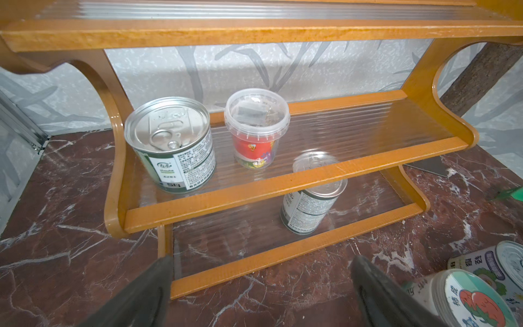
true width of the silver tin at pixel (167, 127) ... 7.1 cm
depth of the silver tin at pixel (167, 127) ... 17.1 cm
